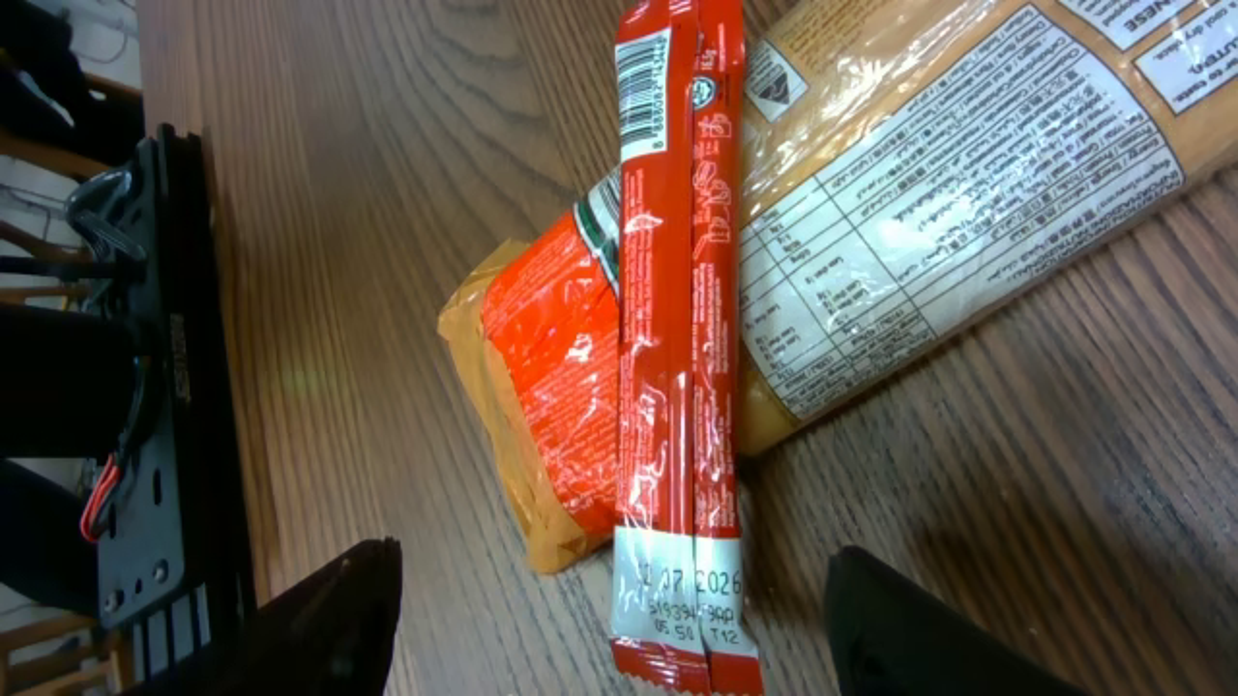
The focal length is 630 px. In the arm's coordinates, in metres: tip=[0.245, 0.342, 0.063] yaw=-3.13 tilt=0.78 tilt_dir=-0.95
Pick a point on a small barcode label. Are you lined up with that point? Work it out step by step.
Small barcode label: pixel (643, 57)
Where the gripper would land if lowered vertically: (698, 549)
Error right in the picture ≈ -0.010 m
Error up in the picture ≈ 0.109 m
Picture right, in the arm's axes = (cos(yaw), sin(yaw)) = (cos(-3.13), sin(-3.13)) = (-1.000, -0.012)
Picture up, in the arm's axes = (-sin(yaw), cos(yaw)) = (0.012, -1.000)
Move = error right · picture right + error up · picture up = -0.010 · (-1.000, -0.012) + 0.109 · (0.012, -1.000) = (0.011, -0.109) m
Target = tip + move = (0.245, 0.342) + (0.011, -0.109) = (0.256, 0.233) m
Length of the move = √(0.011² + (-0.109)²) = 0.110 m
Lined up (within 0.02 m)? 0.110 ≥ 0.02, so no
